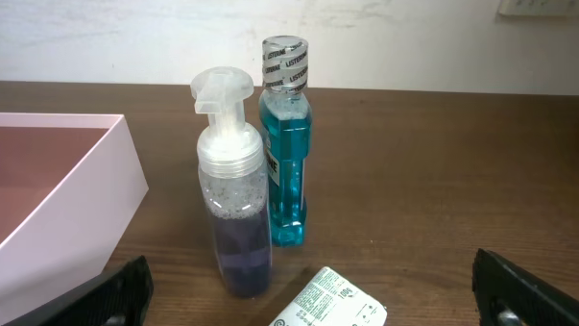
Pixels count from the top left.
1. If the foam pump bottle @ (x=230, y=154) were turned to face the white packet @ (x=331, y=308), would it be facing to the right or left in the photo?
right
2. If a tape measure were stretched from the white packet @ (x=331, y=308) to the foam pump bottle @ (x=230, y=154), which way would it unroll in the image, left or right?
left
